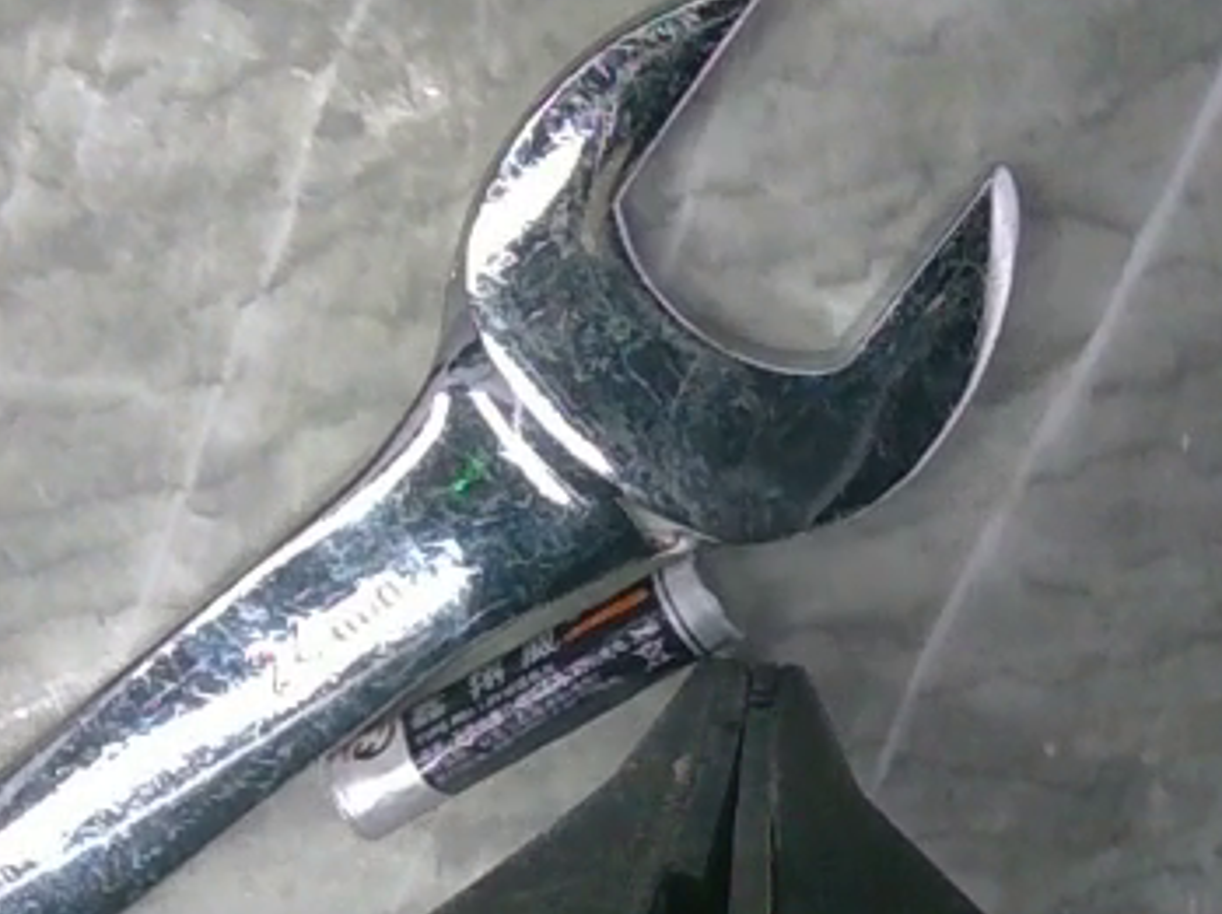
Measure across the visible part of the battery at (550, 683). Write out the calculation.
Real size ≈ 4.2 cm
Edges: (338, 802), (708, 596)
Size in the image = √((708 − 338)² + (802 − 596)²) = 423 px
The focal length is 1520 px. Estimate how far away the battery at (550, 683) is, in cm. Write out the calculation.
Depth = focal length × real size ÷ size in the image = 1520 × 4.2 ÷ 423 = 15.1 cm
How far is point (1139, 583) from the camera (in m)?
0.152
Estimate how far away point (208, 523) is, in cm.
14.8
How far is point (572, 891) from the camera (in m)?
0.088
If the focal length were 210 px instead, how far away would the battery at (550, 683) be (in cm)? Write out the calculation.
Depth = focal length × real size ÷ size in the image = 210 × 4.2 ÷ 423 = 2.1 cm
